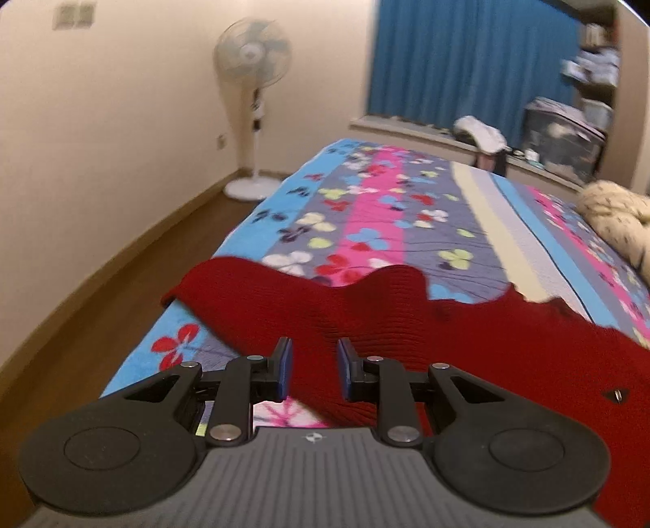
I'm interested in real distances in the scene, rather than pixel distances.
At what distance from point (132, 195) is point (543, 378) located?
1.455 m

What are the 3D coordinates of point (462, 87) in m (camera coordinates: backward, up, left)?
(-1.867, 1.473, -1.162)

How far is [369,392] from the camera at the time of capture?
94mm

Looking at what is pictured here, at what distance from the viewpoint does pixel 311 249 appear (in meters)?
0.357

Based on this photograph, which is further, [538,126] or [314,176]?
[538,126]

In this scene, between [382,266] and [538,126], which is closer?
[382,266]

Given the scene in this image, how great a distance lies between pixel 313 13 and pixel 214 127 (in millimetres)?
950

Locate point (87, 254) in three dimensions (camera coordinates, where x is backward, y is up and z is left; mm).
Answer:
(-948, 71, 911)

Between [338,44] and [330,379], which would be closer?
[330,379]

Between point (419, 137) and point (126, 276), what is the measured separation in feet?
5.734

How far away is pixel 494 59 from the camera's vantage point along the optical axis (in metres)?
1.648

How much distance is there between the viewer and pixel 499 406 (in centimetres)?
6.3

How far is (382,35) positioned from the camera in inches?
71.36

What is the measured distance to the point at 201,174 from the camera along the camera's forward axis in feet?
5.288

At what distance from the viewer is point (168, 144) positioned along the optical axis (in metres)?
1.276

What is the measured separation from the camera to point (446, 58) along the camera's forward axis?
1.780 meters

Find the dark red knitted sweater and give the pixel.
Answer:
[427,325]

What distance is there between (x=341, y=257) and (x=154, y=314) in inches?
34.14
